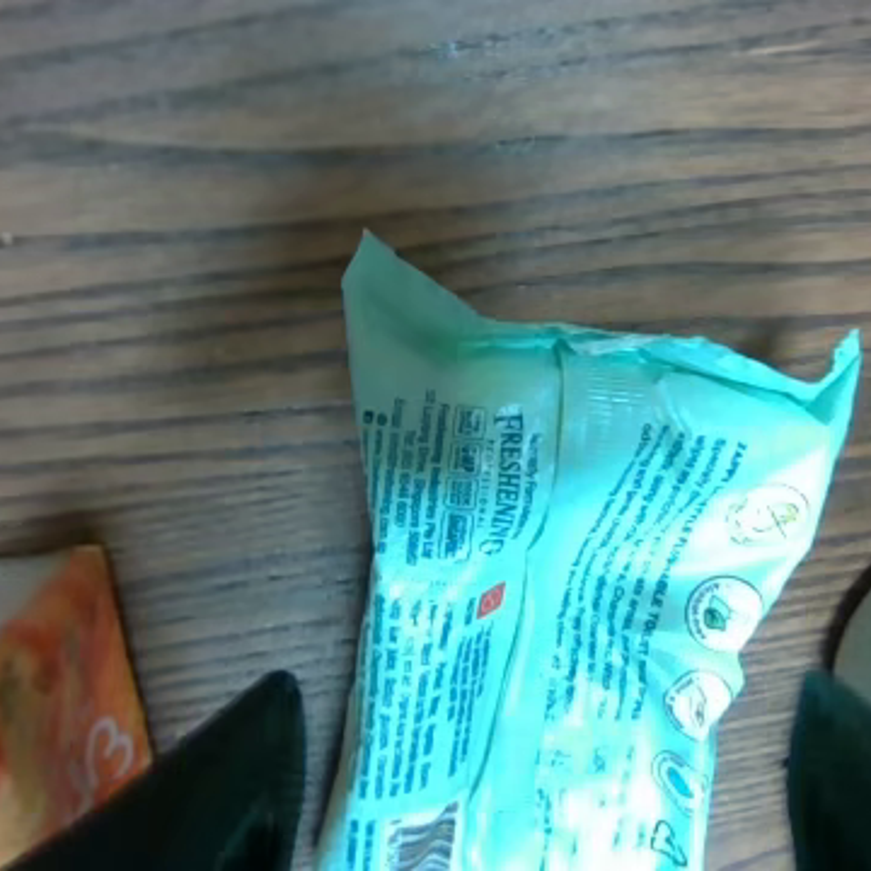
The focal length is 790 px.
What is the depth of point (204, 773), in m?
0.068
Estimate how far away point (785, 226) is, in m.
0.136
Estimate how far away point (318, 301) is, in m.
0.127
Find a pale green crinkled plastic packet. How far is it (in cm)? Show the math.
Pixel: (596, 460)
Edge pixels: (376, 554), (790, 571)
Apparent size = √((790 - 376)² + (571 - 554)²) = 414 px
Real size ≈ 6.4 cm
Distance from the camera = focal length · real size / apparent size = 790 · 6.4 / 414 = 12.2 cm
